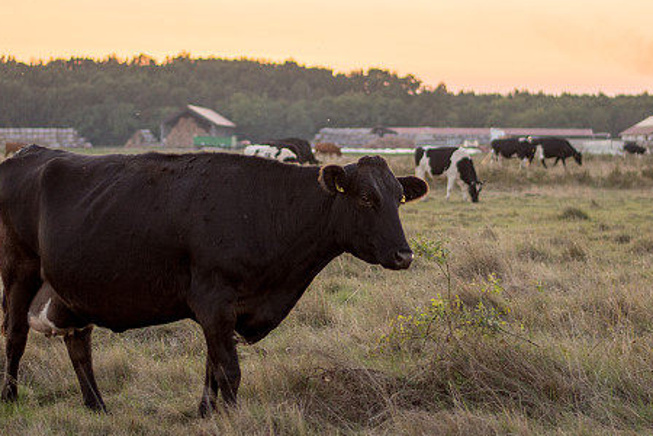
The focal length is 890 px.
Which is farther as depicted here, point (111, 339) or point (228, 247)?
point (111, 339)

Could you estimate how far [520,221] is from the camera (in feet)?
63.2

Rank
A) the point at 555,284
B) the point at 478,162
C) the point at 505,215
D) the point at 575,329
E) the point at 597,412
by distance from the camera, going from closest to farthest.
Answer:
the point at 597,412, the point at 575,329, the point at 555,284, the point at 505,215, the point at 478,162

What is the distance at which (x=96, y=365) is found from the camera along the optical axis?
7.44m

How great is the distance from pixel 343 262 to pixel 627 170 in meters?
23.9

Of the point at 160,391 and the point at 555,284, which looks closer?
the point at 160,391

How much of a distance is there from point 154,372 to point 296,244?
1.93 metres

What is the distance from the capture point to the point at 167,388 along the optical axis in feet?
22.8

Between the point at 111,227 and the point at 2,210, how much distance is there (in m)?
1.22

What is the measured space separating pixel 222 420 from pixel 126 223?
1.52 metres

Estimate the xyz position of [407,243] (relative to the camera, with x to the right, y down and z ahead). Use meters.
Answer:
(0.54, 0.17, 5.93)

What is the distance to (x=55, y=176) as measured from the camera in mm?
6688

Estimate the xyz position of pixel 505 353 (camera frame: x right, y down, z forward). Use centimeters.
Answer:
(131, 99, 649)

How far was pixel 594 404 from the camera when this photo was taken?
5912mm

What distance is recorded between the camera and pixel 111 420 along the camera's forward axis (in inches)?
239

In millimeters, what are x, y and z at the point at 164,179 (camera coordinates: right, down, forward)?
(-1123, -272, 6313)

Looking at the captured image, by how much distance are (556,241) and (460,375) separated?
30.0 ft

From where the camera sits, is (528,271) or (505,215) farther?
(505,215)

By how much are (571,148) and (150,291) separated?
38.7 meters

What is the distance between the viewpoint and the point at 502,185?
3235 centimetres

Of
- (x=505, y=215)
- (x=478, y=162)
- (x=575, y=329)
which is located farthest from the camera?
(x=478, y=162)

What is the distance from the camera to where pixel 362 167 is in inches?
236

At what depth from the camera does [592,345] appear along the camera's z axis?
7505 mm
